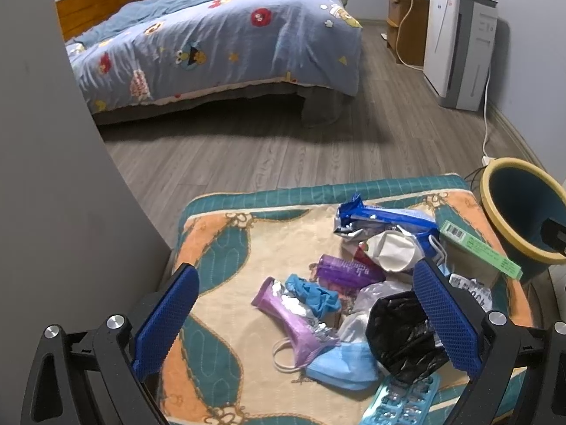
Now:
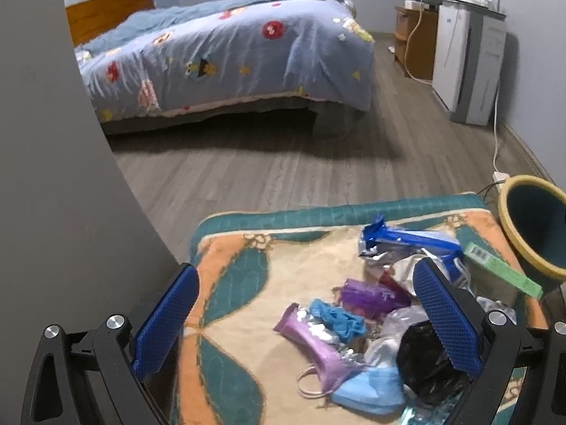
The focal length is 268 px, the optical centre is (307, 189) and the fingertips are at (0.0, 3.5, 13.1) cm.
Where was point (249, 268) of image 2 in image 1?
[231, 245]
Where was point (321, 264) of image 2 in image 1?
[300, 241]
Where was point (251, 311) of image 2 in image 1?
[231, 286]
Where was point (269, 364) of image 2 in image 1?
[247, 338]
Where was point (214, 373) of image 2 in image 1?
[196, 347]
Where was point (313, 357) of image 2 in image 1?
[288, 331]
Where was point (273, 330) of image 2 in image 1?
[251, 305]
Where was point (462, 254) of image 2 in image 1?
[438, 232]
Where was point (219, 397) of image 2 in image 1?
[200, 371]
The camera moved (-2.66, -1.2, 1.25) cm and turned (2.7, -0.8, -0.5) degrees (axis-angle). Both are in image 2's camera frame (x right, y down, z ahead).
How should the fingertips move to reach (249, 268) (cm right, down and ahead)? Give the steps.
In image 1: (231, 245)
Lens distortion: too large to triangulate
Depth by eye: about 37.3 cm
Right of the camera: about -8.5 cm
Down from the camera: about 11.6 cm
Offset = (right, down, depth) - fingertips = (-8.5, 11.6, 37.3) - (0.0, 3.5, 13.1) = (-8.5, 8.1, 24.2) cm
Between the fingers? no
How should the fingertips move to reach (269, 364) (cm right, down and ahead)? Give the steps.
In image 1: (247, 338)
Lens distortion: too large to triangulate
Depth by eye: about 26.9 cm
Right of the camera: about -4.7 cm
Down from the camera: about 21.0 cm
Offset = (right, down, depth) - fingertips = (-4.7, 21.0, 26.9) - (0.0, 3.5, 13.1) = (-4.7, 17.5, 13.8) cm
Between the fingers? no
